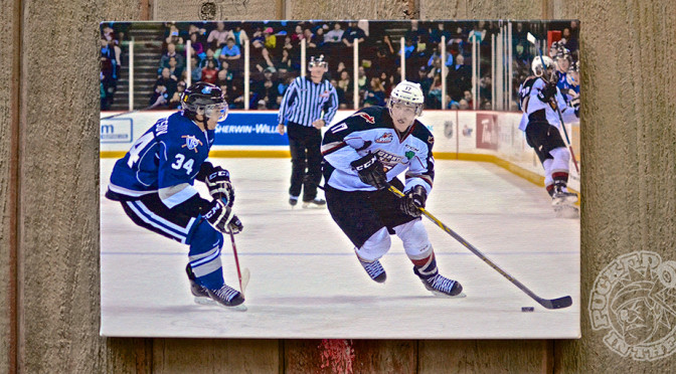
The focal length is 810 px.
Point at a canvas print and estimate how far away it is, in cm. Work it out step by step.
Location: (341, 181)
Opposite edges: (104, 177), (578, 181)
Apparent size = sqrt((578 - 104)^2 + (181 - 177)^2) = 474 px
Real size ≈ 45.5 cm
Depth = focal length * real size / apparent size = 810 * 45.5 / 474 = 77.8 cm
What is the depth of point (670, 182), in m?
0.783
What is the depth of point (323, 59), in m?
0.776
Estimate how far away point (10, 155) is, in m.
0.801
